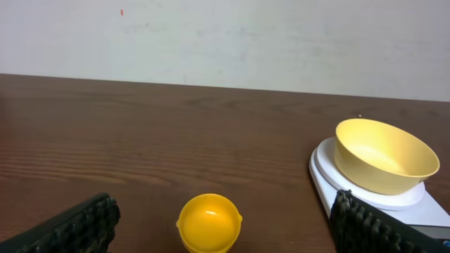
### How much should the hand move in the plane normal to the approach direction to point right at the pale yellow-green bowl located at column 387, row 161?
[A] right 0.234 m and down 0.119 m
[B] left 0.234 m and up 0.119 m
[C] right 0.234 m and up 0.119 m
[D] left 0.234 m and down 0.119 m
[A] right 0.234 m and down 0.119 m

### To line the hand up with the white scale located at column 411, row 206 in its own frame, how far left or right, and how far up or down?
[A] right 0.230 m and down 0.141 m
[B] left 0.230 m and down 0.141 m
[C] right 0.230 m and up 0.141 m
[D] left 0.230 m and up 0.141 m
[A] right 0.230 m and down 0.141 m

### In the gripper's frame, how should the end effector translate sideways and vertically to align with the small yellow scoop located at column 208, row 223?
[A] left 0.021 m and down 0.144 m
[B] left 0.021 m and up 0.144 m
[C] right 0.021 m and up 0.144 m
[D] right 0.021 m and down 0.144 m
[A] left 0.021 m and down 0.144 m

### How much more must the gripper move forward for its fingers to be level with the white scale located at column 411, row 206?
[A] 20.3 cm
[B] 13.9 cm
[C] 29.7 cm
[B] 13.9 cm

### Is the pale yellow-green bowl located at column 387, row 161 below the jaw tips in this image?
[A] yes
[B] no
[B] no

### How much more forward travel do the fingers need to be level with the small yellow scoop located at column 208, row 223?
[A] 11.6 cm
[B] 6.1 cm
[A] 11.6 cm

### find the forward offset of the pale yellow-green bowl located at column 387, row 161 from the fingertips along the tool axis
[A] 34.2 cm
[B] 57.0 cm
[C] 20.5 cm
[C] 20.5 cm

